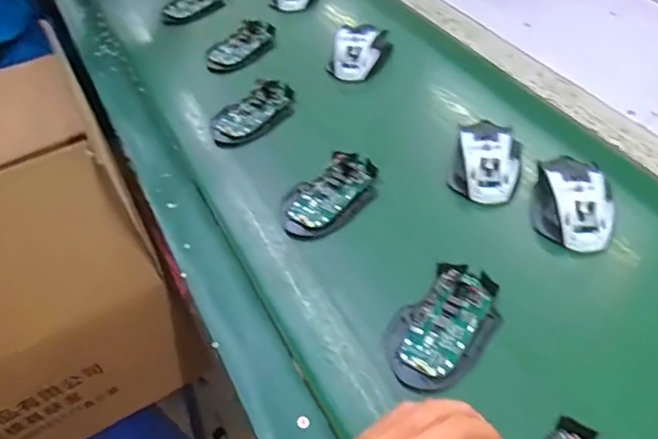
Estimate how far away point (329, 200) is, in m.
0.570
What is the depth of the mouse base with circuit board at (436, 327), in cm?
47.0
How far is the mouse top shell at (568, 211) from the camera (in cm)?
54.3
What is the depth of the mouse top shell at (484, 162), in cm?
58.9
